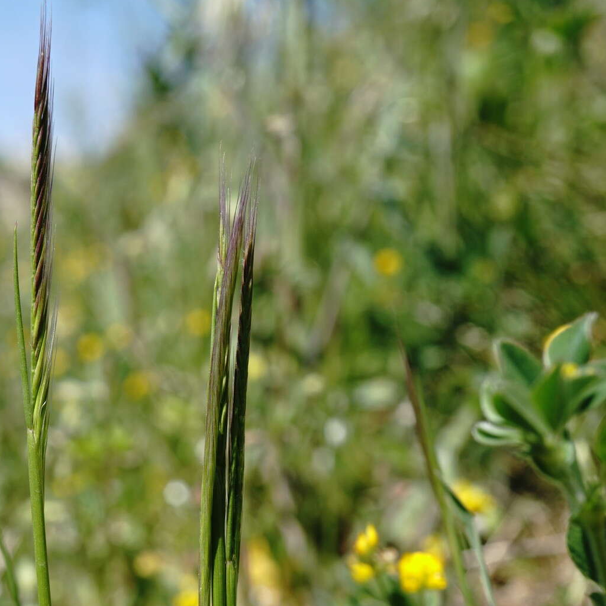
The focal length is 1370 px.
Give me the range from the camera to the seed head bristle seen at (41, 237). Round it.
=> About 7 inches
Need the seed head bristle seen at (41, 237)'s length. Round it.
=> About 2 inches
